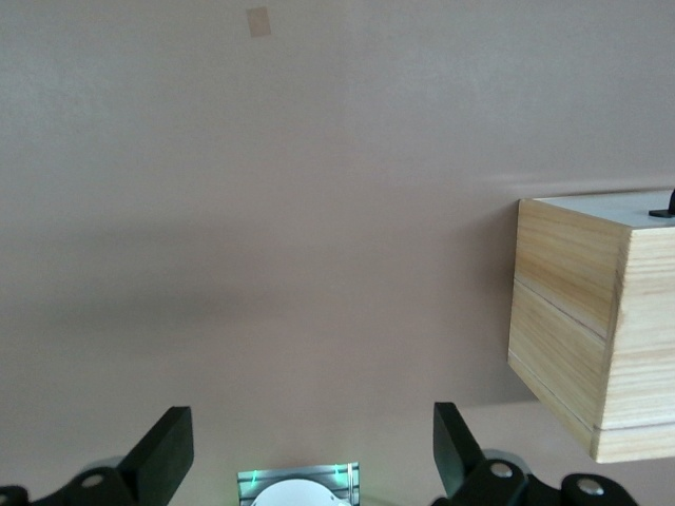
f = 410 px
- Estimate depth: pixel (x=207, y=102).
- 490 millimetres
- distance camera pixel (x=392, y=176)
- 532 millimetres
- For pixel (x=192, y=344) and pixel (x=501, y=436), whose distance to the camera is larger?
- pixel (x=501, y=436)
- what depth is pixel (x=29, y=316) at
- 543 millimetres
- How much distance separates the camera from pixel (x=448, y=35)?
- 492 millimetres
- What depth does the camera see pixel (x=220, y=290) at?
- 555 millimetres
